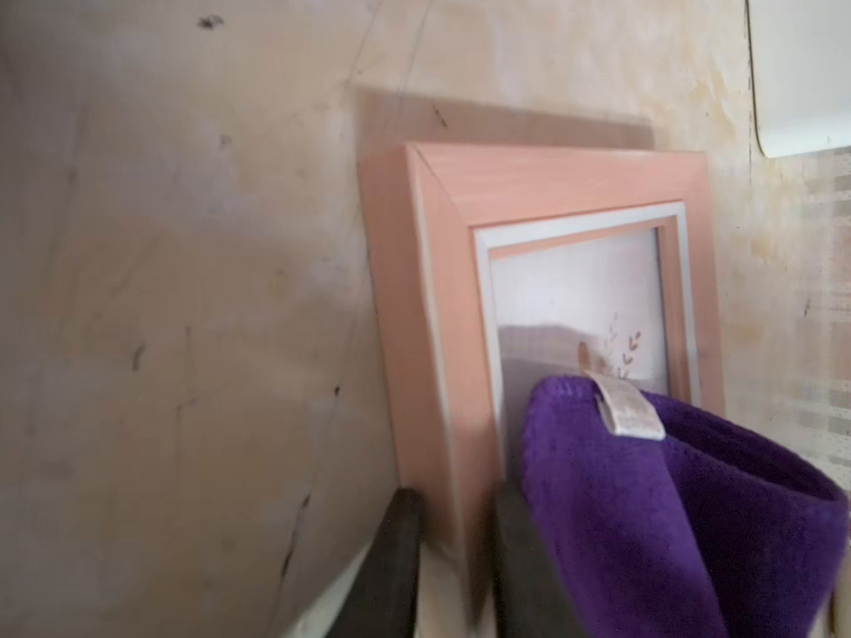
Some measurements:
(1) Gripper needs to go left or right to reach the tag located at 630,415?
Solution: The tag located at 630,415? right.
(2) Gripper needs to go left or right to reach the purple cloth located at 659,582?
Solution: The purple cloth located at 659,582? right.
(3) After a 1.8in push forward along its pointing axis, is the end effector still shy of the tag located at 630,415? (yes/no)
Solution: No
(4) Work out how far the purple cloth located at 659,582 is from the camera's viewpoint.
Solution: The purple cloth located at 659,582 sits about 4.0in away.
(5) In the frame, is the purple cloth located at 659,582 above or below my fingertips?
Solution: In the frame, the purple cloth located at 659,582 is below the fingertips.
